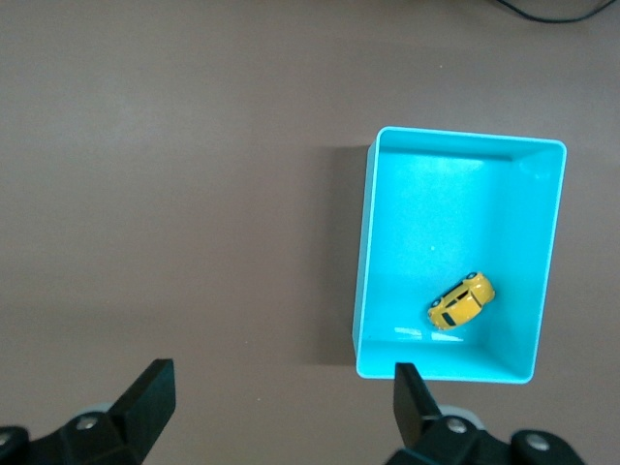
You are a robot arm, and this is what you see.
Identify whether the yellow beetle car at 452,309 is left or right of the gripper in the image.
Right
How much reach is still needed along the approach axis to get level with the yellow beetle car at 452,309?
37.3 cm
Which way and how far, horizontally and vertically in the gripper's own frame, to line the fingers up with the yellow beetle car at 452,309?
Right 22.0 cm, down 9.5 cm
